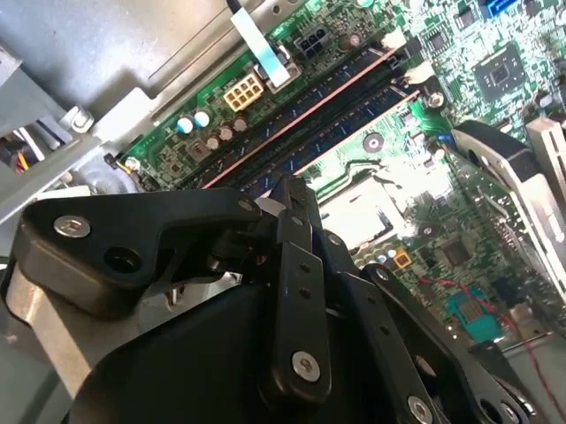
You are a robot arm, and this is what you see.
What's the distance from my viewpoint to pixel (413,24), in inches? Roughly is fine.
7 inches
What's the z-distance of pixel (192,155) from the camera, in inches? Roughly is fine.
8 inches
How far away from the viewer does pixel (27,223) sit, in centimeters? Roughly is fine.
6 centimeters
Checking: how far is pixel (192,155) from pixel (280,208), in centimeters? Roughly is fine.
9 centimeters
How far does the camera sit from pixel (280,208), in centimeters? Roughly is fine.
13 centimeters
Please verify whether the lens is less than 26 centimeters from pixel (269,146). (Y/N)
Y
